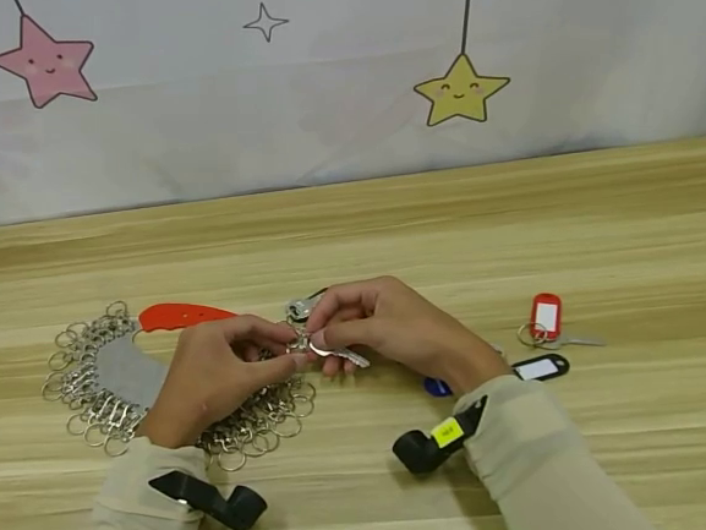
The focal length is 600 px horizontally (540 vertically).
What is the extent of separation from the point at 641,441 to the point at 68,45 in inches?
23.94

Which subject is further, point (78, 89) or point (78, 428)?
point (78, 89)

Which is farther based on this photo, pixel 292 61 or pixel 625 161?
pixel 625 161

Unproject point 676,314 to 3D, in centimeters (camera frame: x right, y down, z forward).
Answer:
(26.0, 4.6, 55.9)

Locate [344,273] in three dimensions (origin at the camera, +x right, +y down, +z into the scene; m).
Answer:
(-0.010, 0.009, 0.603)

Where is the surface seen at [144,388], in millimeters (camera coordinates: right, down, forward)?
(-185, 123, 510)

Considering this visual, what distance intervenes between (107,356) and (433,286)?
12.51 inches

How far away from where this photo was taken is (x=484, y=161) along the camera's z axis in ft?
2.40

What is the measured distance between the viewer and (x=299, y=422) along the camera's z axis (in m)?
0.49

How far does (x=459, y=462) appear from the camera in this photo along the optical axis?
473 mm

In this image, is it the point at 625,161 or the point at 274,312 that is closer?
the point at 274,312

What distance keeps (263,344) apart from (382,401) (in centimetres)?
11.3

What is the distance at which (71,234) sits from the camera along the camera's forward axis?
25.78 inches

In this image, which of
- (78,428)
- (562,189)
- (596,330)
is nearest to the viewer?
(78,428)

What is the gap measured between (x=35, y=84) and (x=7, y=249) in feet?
0.72

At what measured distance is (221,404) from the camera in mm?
450

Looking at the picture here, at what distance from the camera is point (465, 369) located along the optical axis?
45.9 cm

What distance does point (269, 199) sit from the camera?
2.273 feet

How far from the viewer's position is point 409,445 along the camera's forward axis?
44.3 centimetres

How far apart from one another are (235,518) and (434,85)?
488 mm

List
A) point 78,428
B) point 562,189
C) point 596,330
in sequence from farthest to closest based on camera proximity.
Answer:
1. point 562,189
2. point 596,330
3. point 78,428

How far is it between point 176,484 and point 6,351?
10.90 inches

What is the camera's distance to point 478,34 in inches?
23.70
